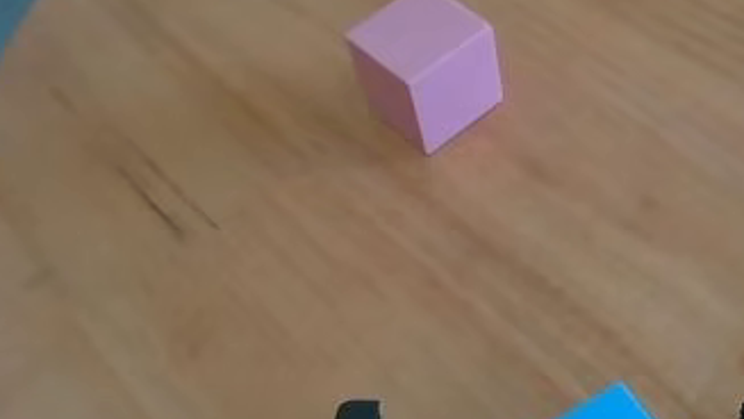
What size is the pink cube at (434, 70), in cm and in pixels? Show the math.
Real size ≈ 4.1 cm
Endpoints: (391, 4), (470, 123)
Apparent size = sqrt((470 - 391)^2 + (123 - 4)^2) = 143 px
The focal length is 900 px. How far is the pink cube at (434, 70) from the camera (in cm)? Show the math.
Distance = focal length * real size / apparent size = 900 * 4.1 / 143 = 25.8 cm
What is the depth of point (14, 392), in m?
0.224
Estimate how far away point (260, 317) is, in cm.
23.1
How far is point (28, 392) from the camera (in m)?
0.223
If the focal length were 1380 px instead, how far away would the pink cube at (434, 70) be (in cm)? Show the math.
Distance = focal length * real size / apparent size = 1380 * 4.1 / 143 = 39.6 cm
